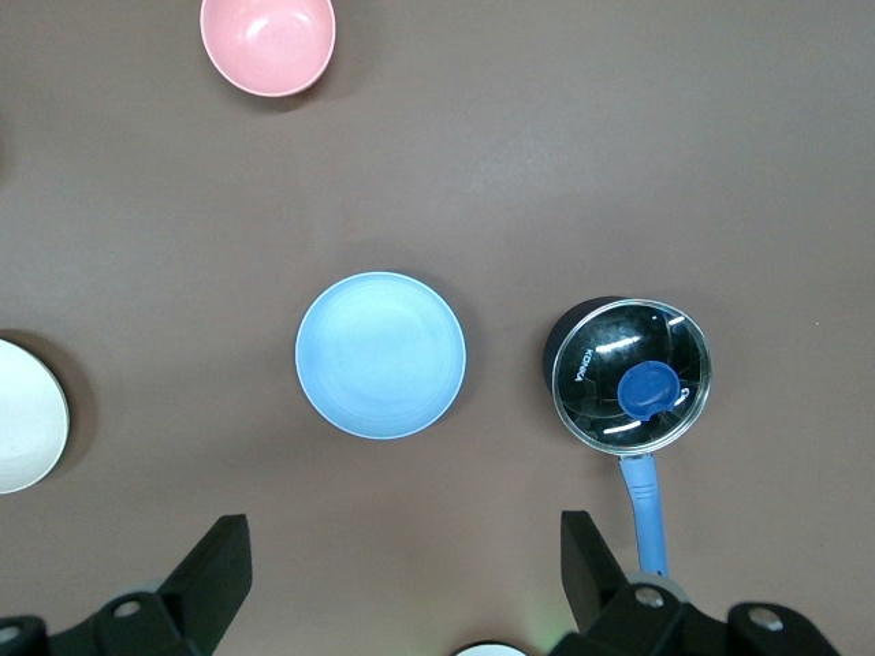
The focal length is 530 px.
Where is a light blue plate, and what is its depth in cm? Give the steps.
Location: (380, 340)
Edges: (295, 356), (465, 356)
Span in pixels = 465 - 295 = 170 px
Actual span ≈ 20.0 cm
Distance from the camera = focal length · actual span / span in pixels = 530 · 20.0 / 170 = 62.4 cm
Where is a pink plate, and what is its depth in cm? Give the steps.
Location: (271, 47)
Edges: (205, 48), (332, 48)
Span in pixels = 332 - 205 = 127 px
Actual span ≈ 13.1 cm
Distance from the camera = focal length · actual span / span in pixels = 530 · 13.1 / 127 = 54.7 cm
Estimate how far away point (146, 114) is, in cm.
59.5
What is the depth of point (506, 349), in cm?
64.4
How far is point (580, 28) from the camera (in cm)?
58.1
